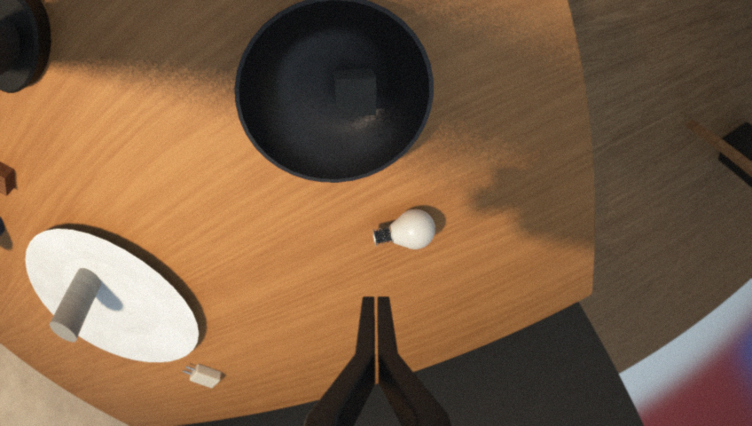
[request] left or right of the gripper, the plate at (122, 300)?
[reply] left
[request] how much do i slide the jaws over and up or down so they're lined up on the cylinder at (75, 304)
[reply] left 33.0 cm, down 12.3 cm
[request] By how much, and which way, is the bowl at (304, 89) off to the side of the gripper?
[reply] left 5.1 cm
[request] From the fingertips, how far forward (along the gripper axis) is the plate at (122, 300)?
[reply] 15.1 cm
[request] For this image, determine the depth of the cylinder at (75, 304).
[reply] 27.8 cm
